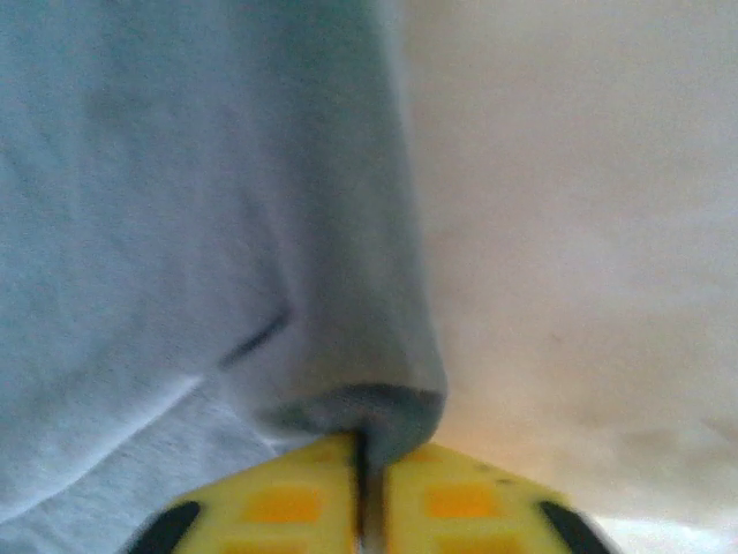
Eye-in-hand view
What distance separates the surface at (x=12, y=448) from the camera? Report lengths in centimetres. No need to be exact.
~14 cm
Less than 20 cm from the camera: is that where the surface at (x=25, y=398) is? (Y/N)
Y
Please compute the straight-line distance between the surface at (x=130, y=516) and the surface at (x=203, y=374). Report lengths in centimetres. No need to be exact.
~7 cm
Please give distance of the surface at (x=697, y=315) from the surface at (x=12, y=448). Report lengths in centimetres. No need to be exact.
~18 cm
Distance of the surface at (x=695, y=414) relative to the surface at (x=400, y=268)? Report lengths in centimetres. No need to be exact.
~5 cm
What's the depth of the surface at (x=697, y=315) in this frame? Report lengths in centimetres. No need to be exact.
~7 cm
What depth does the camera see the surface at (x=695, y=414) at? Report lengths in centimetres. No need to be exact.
~7 cm
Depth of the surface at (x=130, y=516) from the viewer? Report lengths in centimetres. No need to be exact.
~14 cm
